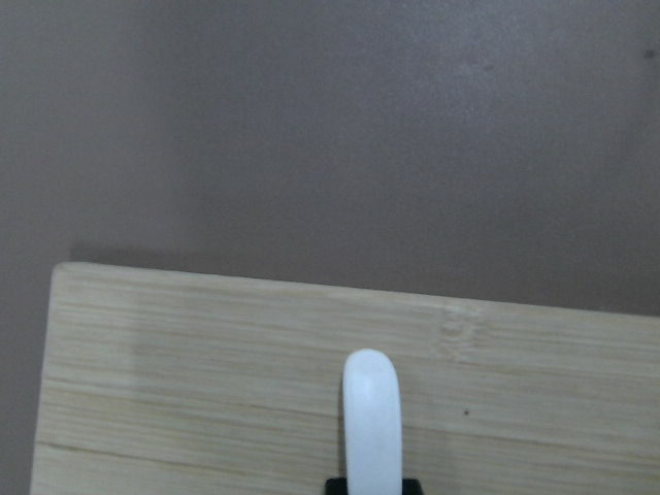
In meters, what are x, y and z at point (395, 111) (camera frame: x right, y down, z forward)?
(0.024, -0.050, 0.177)

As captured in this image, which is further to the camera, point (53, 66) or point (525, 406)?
point (53, 66)

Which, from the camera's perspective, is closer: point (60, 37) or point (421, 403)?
point (421, 403)

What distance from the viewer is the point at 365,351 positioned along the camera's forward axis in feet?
0.50

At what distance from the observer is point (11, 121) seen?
193 millimetres

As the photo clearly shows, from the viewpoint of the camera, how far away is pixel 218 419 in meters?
0.16

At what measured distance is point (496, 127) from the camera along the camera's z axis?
0.568 ft

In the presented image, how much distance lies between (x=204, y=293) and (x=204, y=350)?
0.02 m

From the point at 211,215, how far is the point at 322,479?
0.334ft

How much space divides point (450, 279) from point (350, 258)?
0.122ft

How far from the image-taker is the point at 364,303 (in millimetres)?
158

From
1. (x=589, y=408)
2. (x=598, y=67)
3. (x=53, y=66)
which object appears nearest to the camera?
(x=589, y=408)

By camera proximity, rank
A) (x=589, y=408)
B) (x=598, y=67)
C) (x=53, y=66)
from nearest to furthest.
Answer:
1. (x=589, y=408)
2. (x=598, y=67)
3. (x=53, y=66)

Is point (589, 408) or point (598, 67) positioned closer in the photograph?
point (589, 408)

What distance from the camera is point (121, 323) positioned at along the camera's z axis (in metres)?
0.17

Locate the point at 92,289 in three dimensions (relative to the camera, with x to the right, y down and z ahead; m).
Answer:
(-0.084, 0.015, 0.168)

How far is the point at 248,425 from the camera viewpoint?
160 mm

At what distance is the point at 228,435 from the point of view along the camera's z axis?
0.16 metres

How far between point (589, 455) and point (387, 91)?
0.14m

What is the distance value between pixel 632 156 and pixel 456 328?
0.09 metres

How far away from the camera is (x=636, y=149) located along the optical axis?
16.8 cm

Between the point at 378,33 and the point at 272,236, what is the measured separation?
0.09 meters

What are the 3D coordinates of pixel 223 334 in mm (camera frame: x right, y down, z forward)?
(-37, 30, 162)
